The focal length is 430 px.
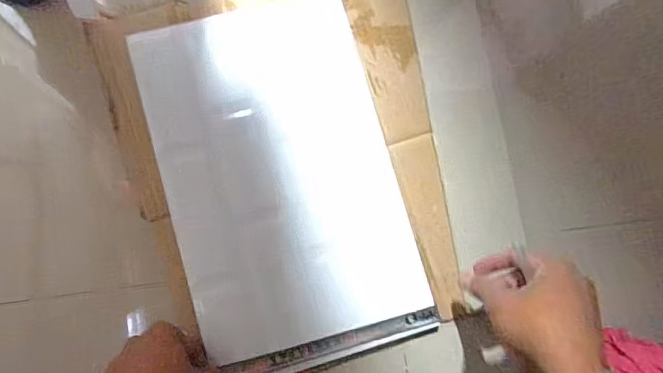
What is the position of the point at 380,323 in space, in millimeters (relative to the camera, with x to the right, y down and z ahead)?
(51, 149, 468)

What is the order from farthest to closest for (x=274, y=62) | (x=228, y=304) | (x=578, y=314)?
1. (x=274, y=62)
2. (x=228, y=304)
3. (x=578, y=314)

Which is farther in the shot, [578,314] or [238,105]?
[238,105]

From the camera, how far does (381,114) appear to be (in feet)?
1.63

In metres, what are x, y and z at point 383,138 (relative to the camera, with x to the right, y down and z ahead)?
(0.056, -0.054, 0.493)

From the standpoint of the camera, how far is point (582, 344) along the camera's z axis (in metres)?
0.34

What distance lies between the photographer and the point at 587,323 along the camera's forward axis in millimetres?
353

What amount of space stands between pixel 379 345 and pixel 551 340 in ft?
0.59

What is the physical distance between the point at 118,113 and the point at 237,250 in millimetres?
201

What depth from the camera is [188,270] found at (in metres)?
0.43

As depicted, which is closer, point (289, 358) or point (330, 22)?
point (289, 358)

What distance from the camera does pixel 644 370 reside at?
0.45 metres

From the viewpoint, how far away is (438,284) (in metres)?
0.49

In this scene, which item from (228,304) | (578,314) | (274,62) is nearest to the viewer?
(578,314)

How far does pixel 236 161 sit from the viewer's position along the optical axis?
1.498ft

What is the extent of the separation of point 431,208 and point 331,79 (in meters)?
0.19

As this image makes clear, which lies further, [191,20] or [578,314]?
[191,20]

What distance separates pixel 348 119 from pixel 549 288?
0.25 metres

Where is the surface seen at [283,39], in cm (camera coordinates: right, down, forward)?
(-5.7, -16.8, 48.9)

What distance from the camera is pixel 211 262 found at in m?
0.44

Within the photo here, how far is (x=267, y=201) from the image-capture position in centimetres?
45.8

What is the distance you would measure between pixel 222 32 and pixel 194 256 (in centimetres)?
25.3

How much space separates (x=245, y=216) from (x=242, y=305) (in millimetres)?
93
